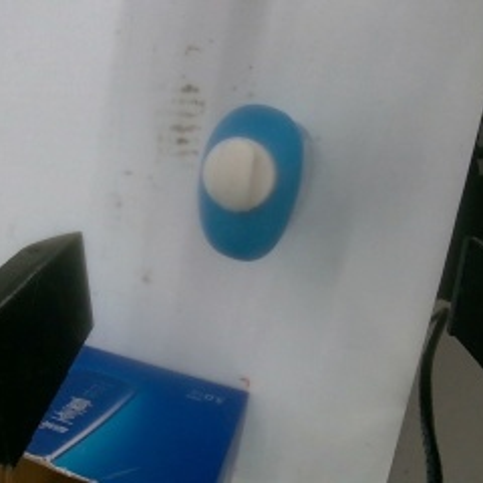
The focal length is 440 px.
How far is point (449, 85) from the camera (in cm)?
34.0
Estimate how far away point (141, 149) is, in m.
0.404
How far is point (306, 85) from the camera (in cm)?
36.3
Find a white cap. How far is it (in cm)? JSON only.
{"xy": [238, 174], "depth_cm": 19.3}
